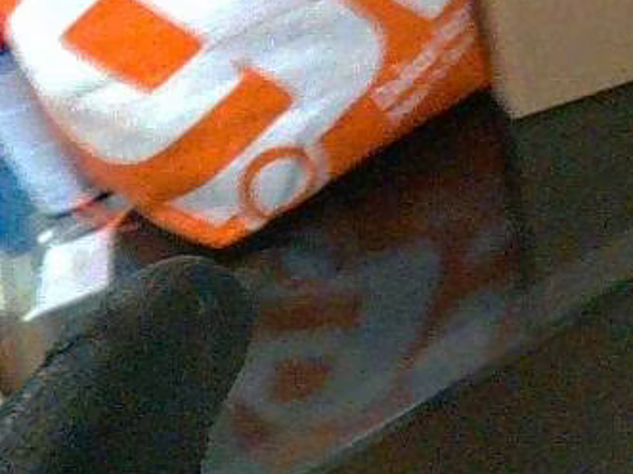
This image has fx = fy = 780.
More than 0.18 m between the camera and the point at (463, 390)? Write 1 for yes and 0 for no. 1
How far apart, point to point, are the point at (155, 134) and the point at (335, 220)? 0.138 m
If I drew a straight line from the point at (591, 39) to the point at (345, 88), how long would it be? 0.190 m
Quick one: depth of the point at (335, 220)? 0.568 m
Need depth of the point at (345, 88) from the camera. 0.536 m
Any idea how far the point at (161, 27) is from the point at (73, 98)? 0.076 m
